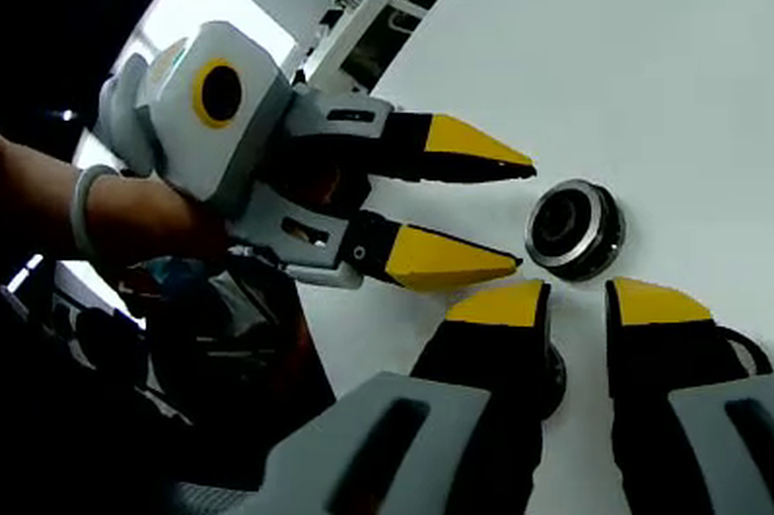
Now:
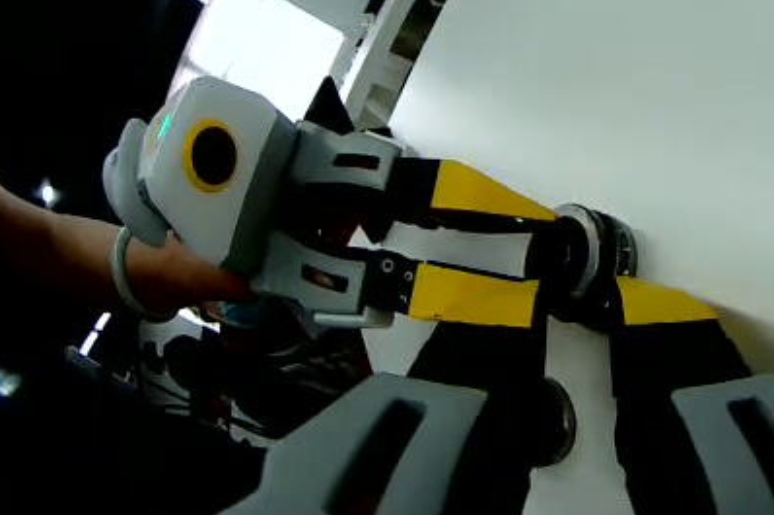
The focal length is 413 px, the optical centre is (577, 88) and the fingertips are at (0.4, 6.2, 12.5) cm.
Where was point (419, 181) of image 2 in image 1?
[411, 133]
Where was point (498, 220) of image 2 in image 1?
[483, 165]
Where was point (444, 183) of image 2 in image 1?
[436, 132]
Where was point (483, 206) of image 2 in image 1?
[472, 150]
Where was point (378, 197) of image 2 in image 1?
[372, 145]
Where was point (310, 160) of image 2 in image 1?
[303, 115]
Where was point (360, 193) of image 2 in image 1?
[355, 143]
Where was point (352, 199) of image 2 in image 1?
[345, 150]
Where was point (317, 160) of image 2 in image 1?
[311, 115]
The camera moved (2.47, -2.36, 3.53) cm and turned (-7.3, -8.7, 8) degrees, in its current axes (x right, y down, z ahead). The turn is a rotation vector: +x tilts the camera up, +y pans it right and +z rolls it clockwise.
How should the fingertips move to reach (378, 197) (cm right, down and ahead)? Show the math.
Match in image 1: (372, 145)
Lens distortion: too large to triangulate
Estimated depth ≈ 14.6 cm
Right of the camera ≈ -7.9 cm
Down from the camera ≈ 4.3 cm
From the fingertips = (right, down, depth) - fingertips = (-7.9, 4.3, 14.6) - (0.4, 6.2, 12.5) = (-8.3, -1.9, 2.1) cm
Between the fingers? no
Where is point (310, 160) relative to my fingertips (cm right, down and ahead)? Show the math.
Match in image 1: (303, 115)
Lens distortion: too large to triangulate
Estimated depth ≈ 15.1 cm
Right of the camera ≈ -11.7 cm
Down from the camera ≈ 3.1 cm
From the fingertips = (right, down, depth) - fingertips = (-11.7, 3.1, 15.1) - (0.4, 6.2, 12.5) = (-12.1, -3.1, 2.6) cm
Between the fingers? no
